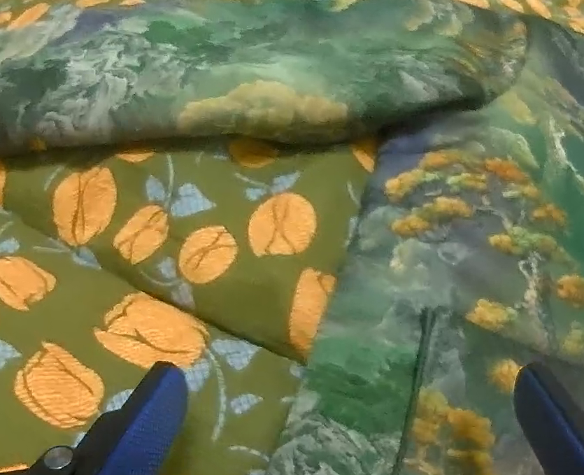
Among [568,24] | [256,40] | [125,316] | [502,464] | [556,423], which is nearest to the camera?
[556,423]

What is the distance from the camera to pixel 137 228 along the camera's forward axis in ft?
0.706

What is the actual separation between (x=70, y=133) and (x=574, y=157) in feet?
1.057

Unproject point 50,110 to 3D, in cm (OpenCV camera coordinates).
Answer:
(-14.3, -7.4, 21.4)

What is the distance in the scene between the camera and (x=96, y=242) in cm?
21.4

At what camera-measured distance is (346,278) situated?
7.39 inches

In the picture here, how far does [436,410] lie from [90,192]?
0.205m

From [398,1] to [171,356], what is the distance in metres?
0.336

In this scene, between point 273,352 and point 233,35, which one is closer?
point 273,352

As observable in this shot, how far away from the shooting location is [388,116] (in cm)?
23.6

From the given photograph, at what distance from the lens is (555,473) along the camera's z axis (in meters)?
0.073

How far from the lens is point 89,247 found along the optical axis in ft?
0.701

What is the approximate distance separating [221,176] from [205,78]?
5.8cm

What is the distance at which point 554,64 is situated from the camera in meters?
0.308

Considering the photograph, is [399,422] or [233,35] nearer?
[399,422]

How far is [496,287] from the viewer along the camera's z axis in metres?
0.184

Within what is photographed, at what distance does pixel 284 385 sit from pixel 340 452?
0.049m

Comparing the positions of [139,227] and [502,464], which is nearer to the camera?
[502,464]

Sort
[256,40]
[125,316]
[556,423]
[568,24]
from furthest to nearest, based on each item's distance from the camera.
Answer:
[568,24]
[256,40]
[125,316]
[556,423]

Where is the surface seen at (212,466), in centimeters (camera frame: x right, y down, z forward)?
(-3.2, 8.6, 14.5)

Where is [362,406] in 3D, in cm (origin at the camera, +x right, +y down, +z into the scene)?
(2.4, 6.1, 14.4)

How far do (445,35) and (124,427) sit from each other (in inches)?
13.56

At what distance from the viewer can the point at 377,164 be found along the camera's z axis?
24.4 centimetres
